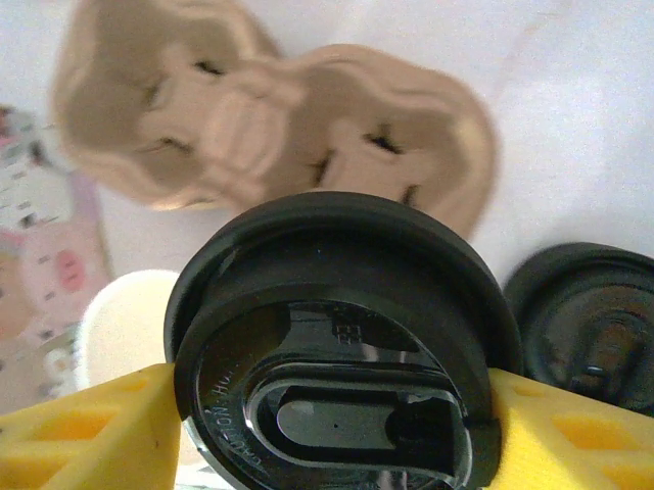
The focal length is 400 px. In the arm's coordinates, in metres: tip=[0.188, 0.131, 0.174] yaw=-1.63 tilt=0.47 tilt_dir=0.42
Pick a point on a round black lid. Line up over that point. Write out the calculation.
Round black lid: pixel (337, 306)
Spot straight below the gripper: (330, 388)
Offset right in the image ≈ 0.005 m
Offset up in the image ≈ 0.023 m
Image right, in the arm's axes = (cos(yaw), sin(yaw)) = (cos(-1.63), sin(-1.63)) = (-0.059, -0.998)
Image up, in the arm's axes = (-sin(yaw), cos(yaw)) = (0.998, -0.059)
Move = offset right × image right + offset up × image up = 0.005 × (-0.059, -0.998) + 0.023 × (0.998, -0.059) = (0.023, -0.006) m
Target = tip + move = (0.188, 0.131) + (0.023, -0.006) = (0.211, 0.125) m
Length of the move = √(0.023² + (-0.006)²) = 0.024 m
Lined up already (within 0.02 m)? 0.024 ≥ 0.02, so no
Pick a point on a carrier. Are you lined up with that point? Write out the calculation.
Carrier: pixel (277, 134)
Spot straight below the gripper: (330, 388)
Offset right in the image ≈ -0.044 m
Offset up in the image ≈ 0.079 m
Image right, in the arm's axes = (cos(yaw), sin(yaw)) = (cos(-1.63), sin(-1.63)) = (-0.059, -0.998)
Image up, in the arm's axes = (-sin(yaw), cos(yaw)) = (0.998, -0.059)
Move = offset right × image right + offset up × image up = -0.044 × (-0.059, -0.998) + 0.079 × (0.998, -0.059) = (0.081, 0.039) m
Target = tip + move = (0.188, 0.131) + (0.081, 0.039) = (0.269, 0.170) m
Length of the move = √(0.081² + 0.039²) = 0.090 m
Lined up (within 0.02 m)? 0.090 ≥ 0.02, so no
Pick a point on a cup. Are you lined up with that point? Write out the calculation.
Cup: pixel (123, 332)
Spot straight below the gripper: (330, 388)
Offset right in the image ≈ -0.112 m
Offset up in the image ≈ -0.011 m (measured parallel to the ground, though from here the point appears above the landing spot)
Image right, in the arm's axes = (cos(yaw), sin(yaw)) = (cos(-1.63), sin(-1.63)) = (-0.059, -0.998)
Image up, in the arm's axes = (-sin(yaw), cos(yaw)) = (0.998, -0.059)
Move = offset right × image right + offset up × image up = -0.112 × (-0.059, -0.998) + (-0.011) × (0.998, -0.059) = (-0.004, 0.112) m
Target = tip + move = (0.188, 0.131) + (-0.004, 0.112) = (0.184, 0.243) m
Length of the move = √((-0.004)² + 0.112²) = 0.112 m
Lined up (within 0.02 m)? 0.112 ≥ 0.02, so no
